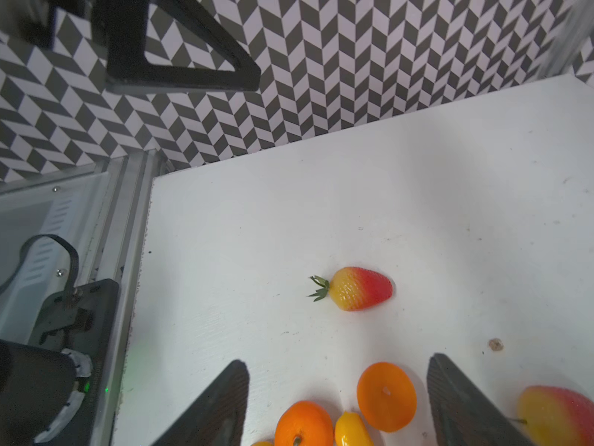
<question>What's the distance from my viewpoint to the tangerine located at column 386, row 396?
A. 3.5 inches
B. 7.4 inches</question>
<answer>B. 7.4 inches</answer>
<question>What's the distance from my viewpoint to the kumquat located at column 351, row 431?
A. 6.9 inches
B. 14.7 inches
C. 10.1 inches</question>
<answer>A. 6.9 inches</answer>
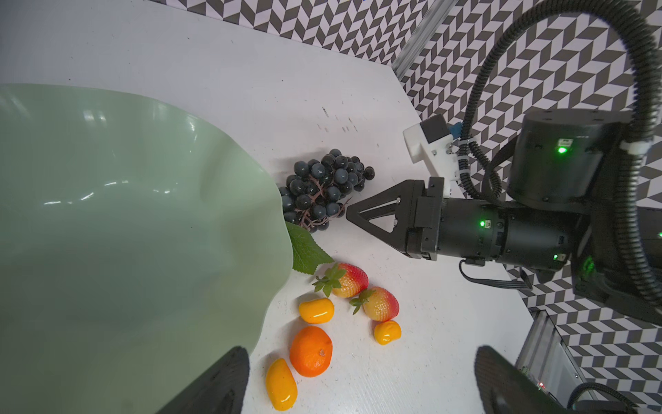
<question>What's the distance from my viewpoint to the tangerine located at column 310, row 351?
A. 14.0 inches
B. 8.4 inches
C. 5.0 inches
D. 23.3 inches</question>
<answer>B. 8.4 inches</answer>
<question>What's the distance from my viewpoint to the kumquat located at column 281, row 383?
A. 3.2 inches
B. 2.0 inches
C. 5.0 inches
D. 7.9 inches</question>
<answer>D. 7.9 inches</answer>
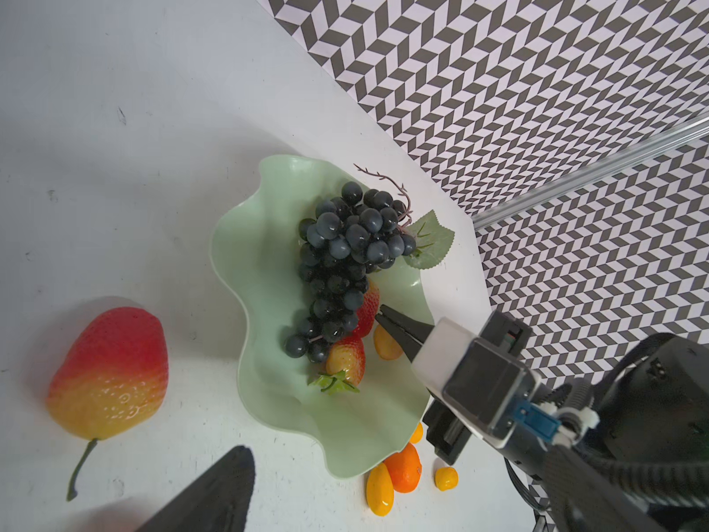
<question>What's the distance from my viewpoint to the red-yellow pear located at column 108, row 373?
A. 5.5 inches
B. 12.0 inches</question>
<answer>A. 5.5 inches</answer>
<question>What's the distance from my viewpoint to the point at column 333, row 99?
A. 4.5 inches
B. 16.5 inches
C. 8.7 inches</question>
<answer>B. 16.5 inches</answer>
